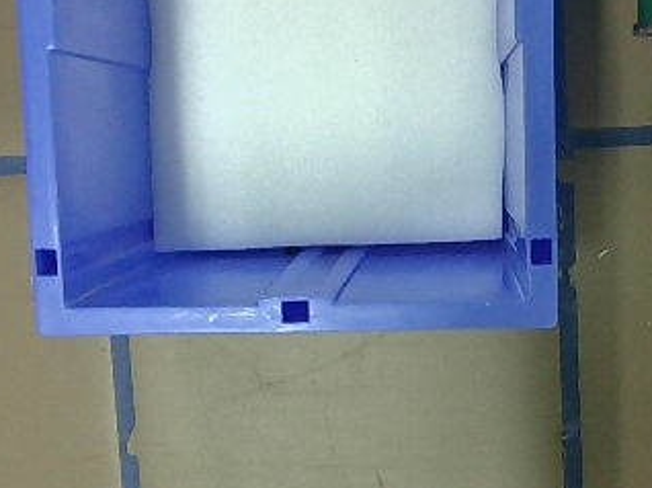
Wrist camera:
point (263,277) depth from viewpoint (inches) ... 17.2
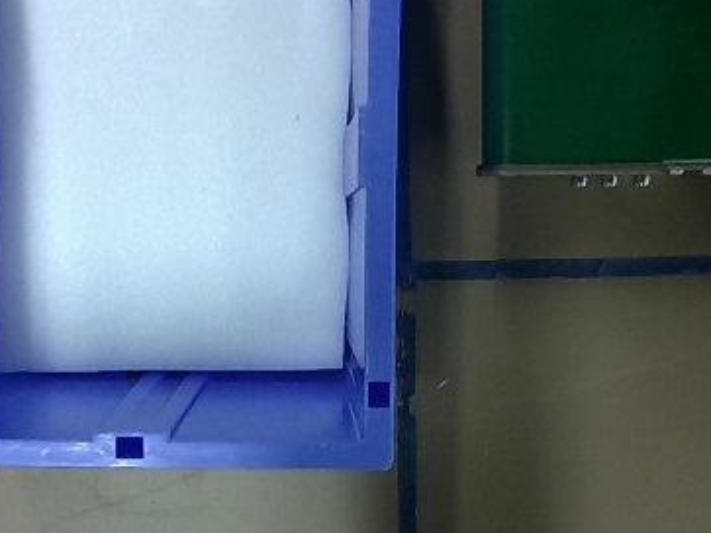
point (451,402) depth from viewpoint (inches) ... 19.1
